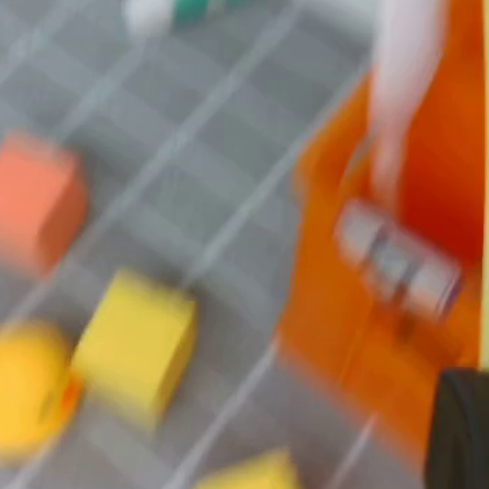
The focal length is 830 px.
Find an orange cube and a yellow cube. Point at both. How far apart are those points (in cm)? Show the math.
Orange cube: at (29, 198), depth ~ 35.0 cm
Yellow cube: at (133, 352), depth ~ 31.4 cm
Difference in the image plane ~ 7.5 cm
Depth difference = 35.0 - 31.4 = 3.6 cm
Total distance = sqrt(difference in the image plane**2 + depth difference**2) = sqrt(7.5**2 + 3.6**2) = 8.3 cm
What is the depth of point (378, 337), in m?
0.29
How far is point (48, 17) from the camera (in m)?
0.44
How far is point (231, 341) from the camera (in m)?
0.36
